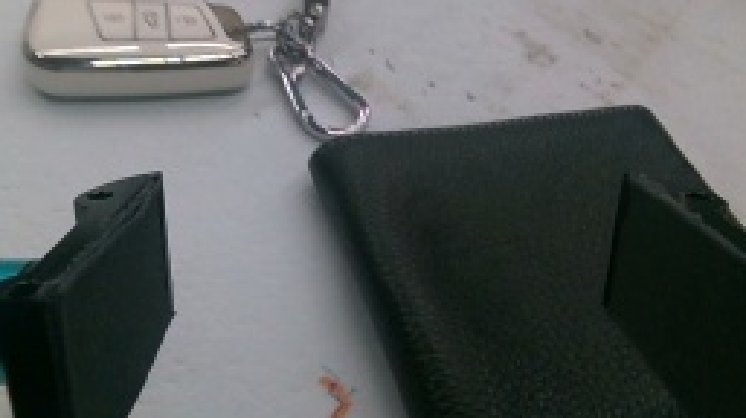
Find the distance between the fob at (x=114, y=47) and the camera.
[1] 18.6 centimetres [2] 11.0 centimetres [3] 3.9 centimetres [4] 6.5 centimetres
[1]
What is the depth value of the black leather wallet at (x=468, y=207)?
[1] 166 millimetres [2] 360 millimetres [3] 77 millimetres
[1]
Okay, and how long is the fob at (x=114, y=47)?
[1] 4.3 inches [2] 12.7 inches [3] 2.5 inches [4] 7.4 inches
[3]
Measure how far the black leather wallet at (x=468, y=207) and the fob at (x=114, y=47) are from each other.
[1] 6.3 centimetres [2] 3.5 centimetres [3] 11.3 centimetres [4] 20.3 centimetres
[3]
